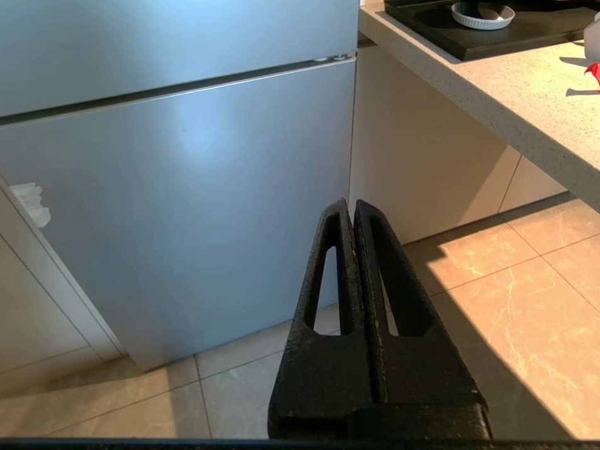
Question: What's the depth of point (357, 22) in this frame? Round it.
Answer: About 27 inches

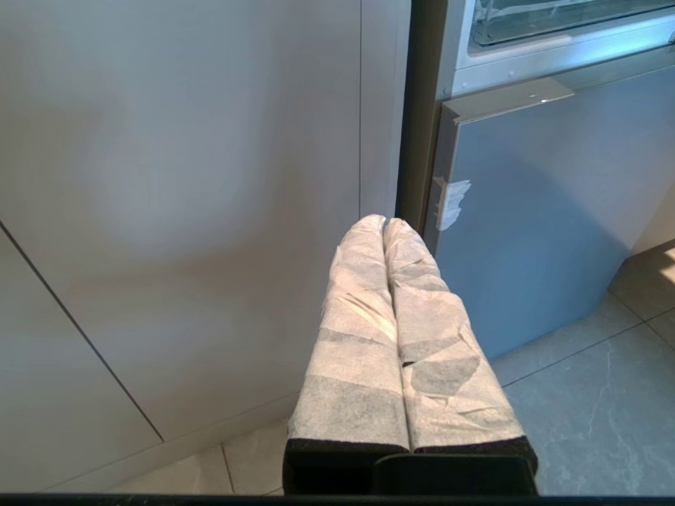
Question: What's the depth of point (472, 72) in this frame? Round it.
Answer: About 26 inches

